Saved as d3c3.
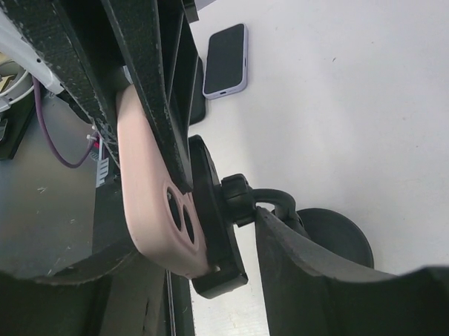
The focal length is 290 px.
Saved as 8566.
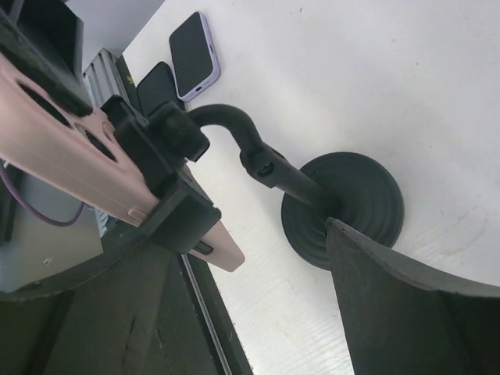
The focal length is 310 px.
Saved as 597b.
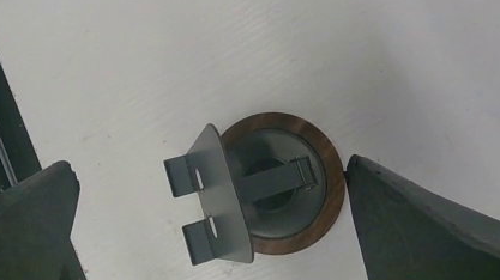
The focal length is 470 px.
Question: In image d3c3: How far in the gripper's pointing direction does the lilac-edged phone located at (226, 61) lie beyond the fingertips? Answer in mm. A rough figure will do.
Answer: Roughly 384 millimeters.

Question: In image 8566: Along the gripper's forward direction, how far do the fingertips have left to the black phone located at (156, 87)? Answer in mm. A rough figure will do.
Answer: I'd say 359 millimeters.

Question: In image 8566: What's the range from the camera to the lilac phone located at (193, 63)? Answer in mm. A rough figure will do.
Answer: Around 450 millimeters.

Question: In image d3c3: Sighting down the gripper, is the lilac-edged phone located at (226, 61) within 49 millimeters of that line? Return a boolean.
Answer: false

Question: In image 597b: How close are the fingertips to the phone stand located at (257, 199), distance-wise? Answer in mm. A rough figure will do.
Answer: I'd put it at 142 millimeters.

